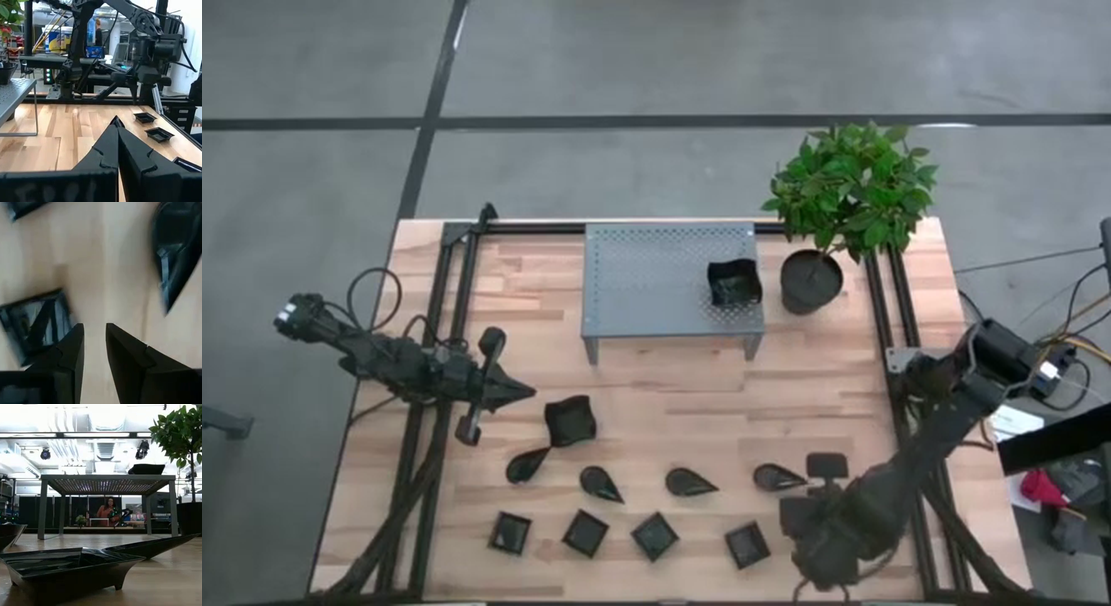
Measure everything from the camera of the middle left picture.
- From the gripper's perspective, how far above or below its aim is the teardrop dish at <179, 250>? A rough figure will do.
- 44 millimeters up
- Need to know: does aligning with the small square dish at <35, 325> require a leftward move of the jaws? (Y/N)
- Y
- Do we move right or left to line up with the teardrop dish at <179, 250>?
- Right
- Measured only along the gripper's pointing direction, how far away from the fingertips is the small square dish at <35, 325>? A rough figure will do.
- 52 millimeters
